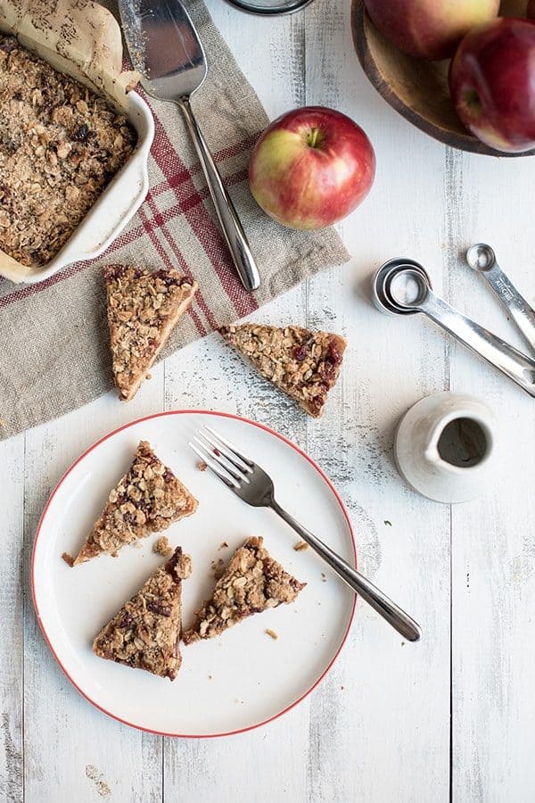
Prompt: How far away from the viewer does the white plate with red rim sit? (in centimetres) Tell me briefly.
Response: Looks like 82 cm.

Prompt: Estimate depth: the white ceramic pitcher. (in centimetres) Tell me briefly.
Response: 79 cm, roughly.

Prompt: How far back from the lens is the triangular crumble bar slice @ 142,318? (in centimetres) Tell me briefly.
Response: Looks like 80 cm.

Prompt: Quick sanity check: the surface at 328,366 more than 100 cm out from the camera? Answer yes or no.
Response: no

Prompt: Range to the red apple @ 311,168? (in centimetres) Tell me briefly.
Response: That's 75 cm.

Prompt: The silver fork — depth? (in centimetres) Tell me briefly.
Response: Estimated at 81 cm.

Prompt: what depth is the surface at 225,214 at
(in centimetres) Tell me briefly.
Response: Roughly 80 cm from the viewpoint.

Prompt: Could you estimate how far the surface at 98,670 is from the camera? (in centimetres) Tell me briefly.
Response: The surface at 98,670 sits about 81 cm away.

